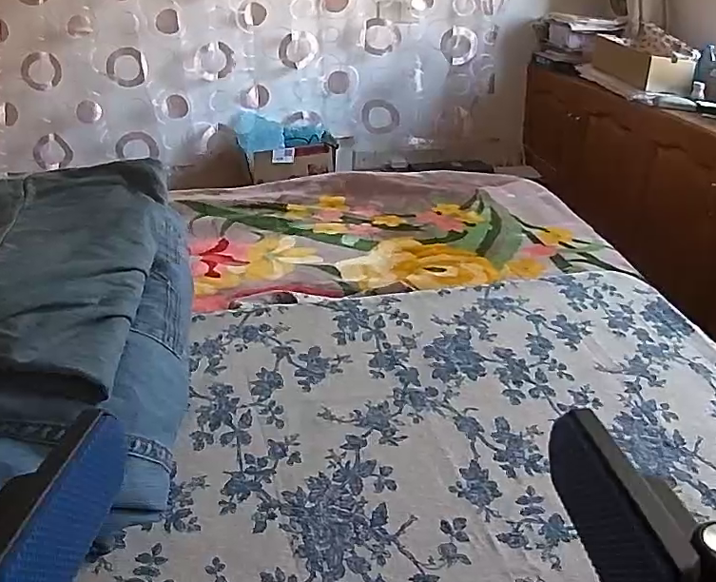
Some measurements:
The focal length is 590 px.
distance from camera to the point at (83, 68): 179 cm
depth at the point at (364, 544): 30 cm
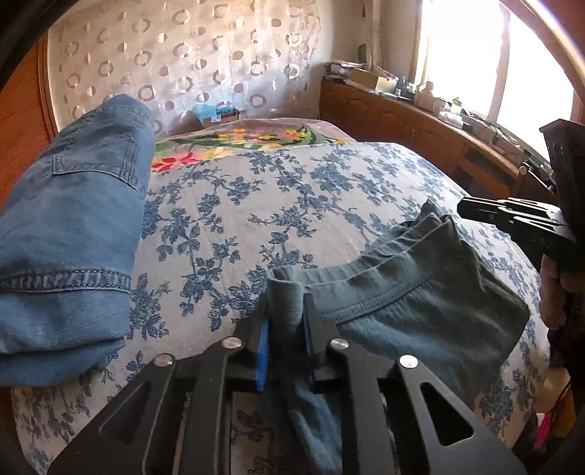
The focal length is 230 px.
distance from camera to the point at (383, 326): 13 cm
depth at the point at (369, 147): 35 cm
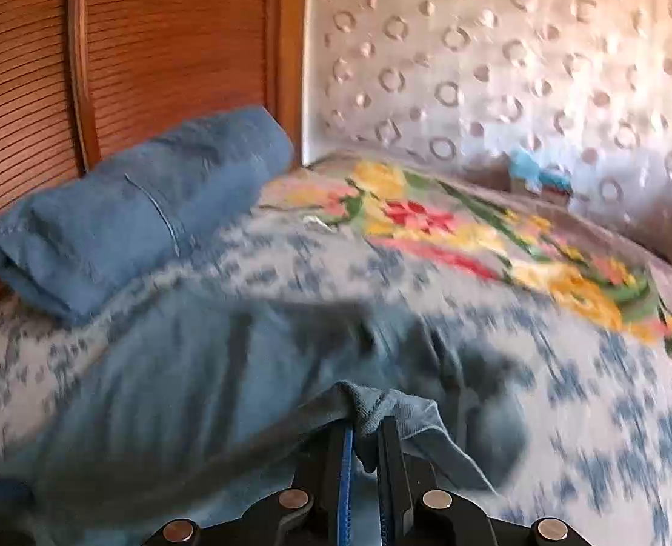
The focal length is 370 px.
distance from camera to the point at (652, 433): 18 cm
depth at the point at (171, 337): 26 cm
